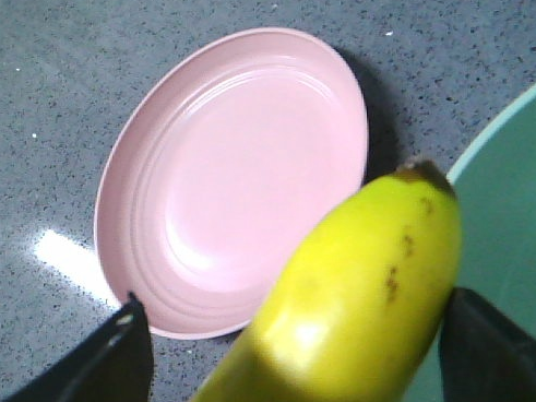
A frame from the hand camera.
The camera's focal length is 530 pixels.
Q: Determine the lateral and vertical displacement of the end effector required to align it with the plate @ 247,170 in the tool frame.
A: Left by 0.8 in, down by 1.5 in
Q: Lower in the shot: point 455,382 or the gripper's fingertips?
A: Point 455,382
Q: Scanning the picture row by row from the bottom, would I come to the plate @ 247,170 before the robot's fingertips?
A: No
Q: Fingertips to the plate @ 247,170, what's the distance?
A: Approx. 9.1 in
